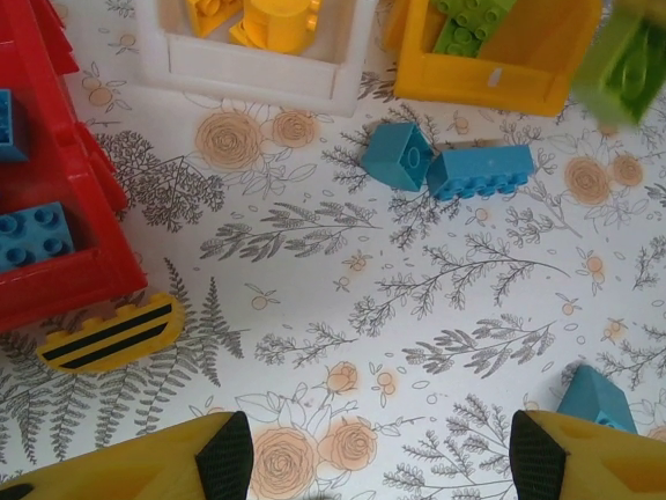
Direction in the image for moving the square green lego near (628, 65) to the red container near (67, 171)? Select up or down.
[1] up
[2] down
[2] down
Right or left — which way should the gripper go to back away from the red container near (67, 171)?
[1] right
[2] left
[1] right
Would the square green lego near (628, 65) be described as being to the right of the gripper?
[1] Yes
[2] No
[1] Yes
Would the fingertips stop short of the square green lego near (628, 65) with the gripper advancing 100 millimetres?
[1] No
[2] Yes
[2] Yes
